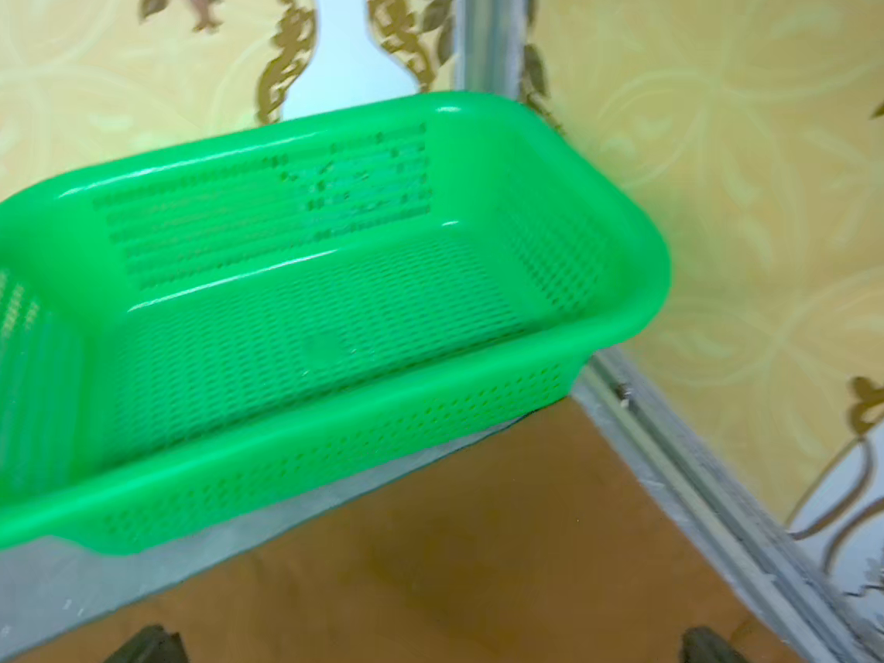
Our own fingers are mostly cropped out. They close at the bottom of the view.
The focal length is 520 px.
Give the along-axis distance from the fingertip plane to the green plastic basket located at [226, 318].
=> 30.7 centimetres
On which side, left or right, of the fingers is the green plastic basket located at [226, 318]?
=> left
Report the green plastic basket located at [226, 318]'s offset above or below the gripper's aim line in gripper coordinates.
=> down by 6.5 centimetres
